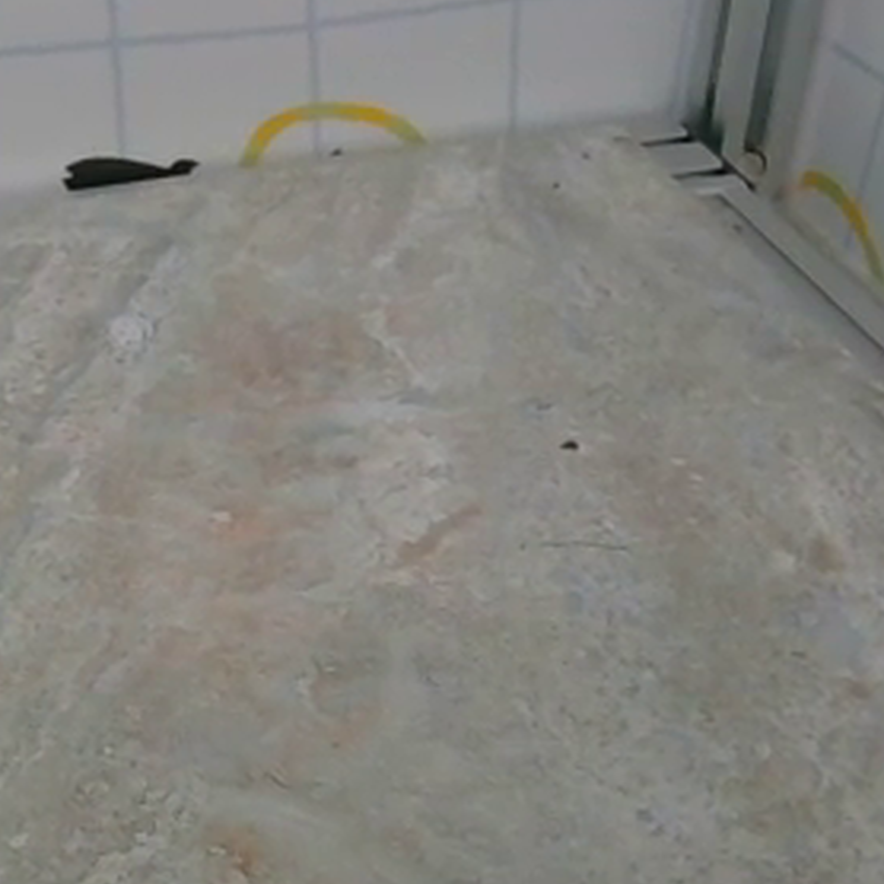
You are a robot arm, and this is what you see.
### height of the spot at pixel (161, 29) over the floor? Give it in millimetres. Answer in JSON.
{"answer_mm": 36}

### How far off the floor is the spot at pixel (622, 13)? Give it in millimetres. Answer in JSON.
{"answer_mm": 24}

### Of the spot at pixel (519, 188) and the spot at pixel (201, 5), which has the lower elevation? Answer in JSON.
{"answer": "spot at pixel (519, 188)"}

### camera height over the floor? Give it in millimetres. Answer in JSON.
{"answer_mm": 191}

